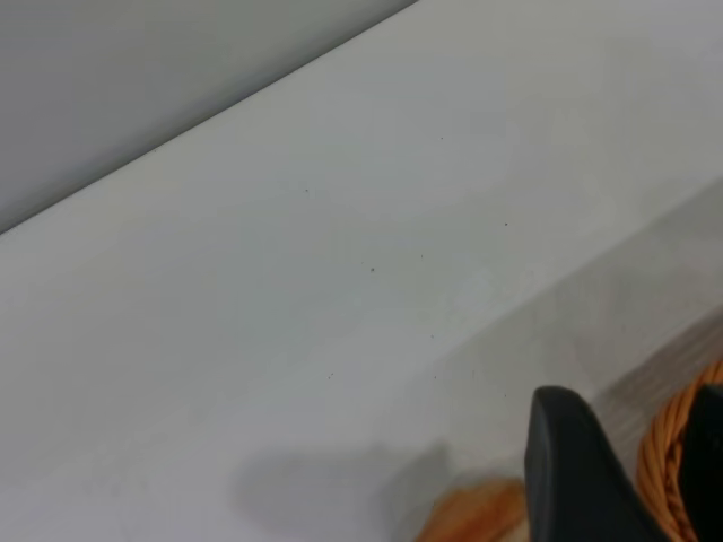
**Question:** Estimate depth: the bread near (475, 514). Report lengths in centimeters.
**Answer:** 27.4 cm.

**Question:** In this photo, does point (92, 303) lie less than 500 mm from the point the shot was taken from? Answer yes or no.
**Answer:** Yes.

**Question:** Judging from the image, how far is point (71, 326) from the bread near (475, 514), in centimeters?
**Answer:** 21.3 cm.

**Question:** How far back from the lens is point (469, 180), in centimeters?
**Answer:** 37.0 cm.

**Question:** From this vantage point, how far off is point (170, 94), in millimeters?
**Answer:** 381 mm.

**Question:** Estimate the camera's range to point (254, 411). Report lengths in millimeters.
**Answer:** 330 mm.

